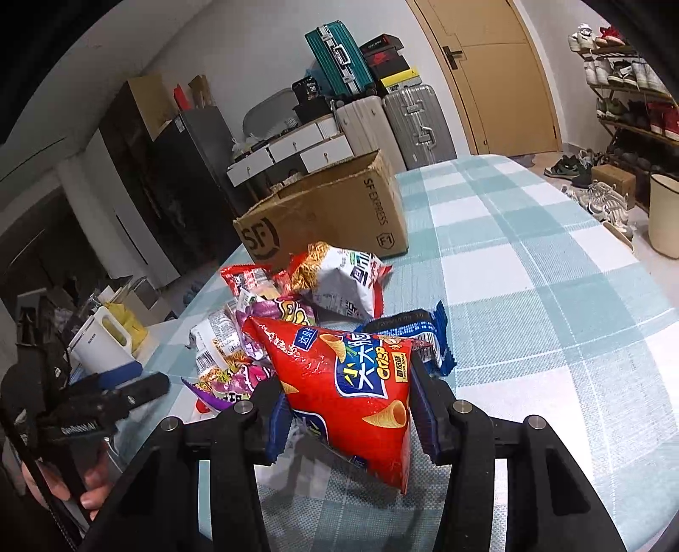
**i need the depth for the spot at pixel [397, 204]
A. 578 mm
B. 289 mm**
B

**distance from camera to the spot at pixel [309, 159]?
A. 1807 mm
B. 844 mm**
A

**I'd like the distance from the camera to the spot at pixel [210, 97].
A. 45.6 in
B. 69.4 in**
B

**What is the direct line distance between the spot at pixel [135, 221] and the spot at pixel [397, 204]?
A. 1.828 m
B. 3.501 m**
B

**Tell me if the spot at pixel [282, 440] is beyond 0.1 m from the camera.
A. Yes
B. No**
B

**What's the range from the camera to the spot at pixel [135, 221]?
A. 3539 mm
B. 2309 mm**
B

